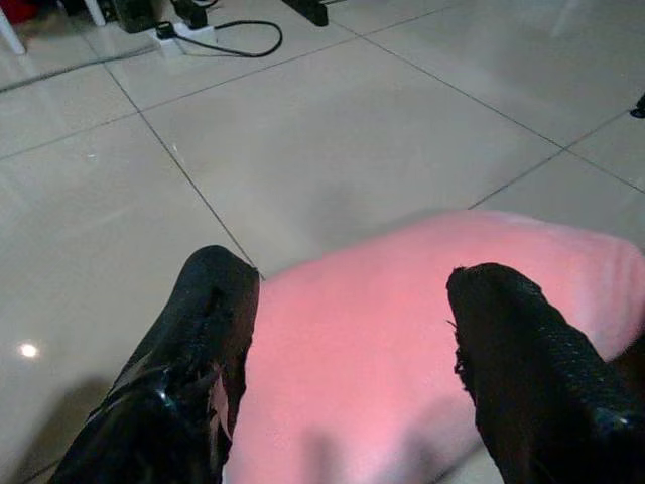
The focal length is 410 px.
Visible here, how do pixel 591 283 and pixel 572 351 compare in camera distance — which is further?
pixel 591 283

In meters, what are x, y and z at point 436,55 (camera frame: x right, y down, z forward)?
(0.256, -0.412, 0.934)

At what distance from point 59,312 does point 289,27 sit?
0.86m

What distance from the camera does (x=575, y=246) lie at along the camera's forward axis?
335 mm

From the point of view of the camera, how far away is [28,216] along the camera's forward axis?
2.053 feet

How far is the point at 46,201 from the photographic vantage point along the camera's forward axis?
25.49 inches

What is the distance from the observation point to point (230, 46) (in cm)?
97.8

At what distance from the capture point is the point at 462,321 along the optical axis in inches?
3.81

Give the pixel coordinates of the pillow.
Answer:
(383,344)

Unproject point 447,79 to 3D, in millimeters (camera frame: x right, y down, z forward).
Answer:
(262, -334, 869)

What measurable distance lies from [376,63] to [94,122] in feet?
1.96

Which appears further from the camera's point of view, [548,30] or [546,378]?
[548,30]

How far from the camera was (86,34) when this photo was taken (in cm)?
103.4

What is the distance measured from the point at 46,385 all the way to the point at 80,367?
0.120 feet

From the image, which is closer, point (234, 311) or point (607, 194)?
point (234, 311)

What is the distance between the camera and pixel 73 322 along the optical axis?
504mm

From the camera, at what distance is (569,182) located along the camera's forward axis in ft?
2.12

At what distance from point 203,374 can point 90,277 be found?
569 millimetres
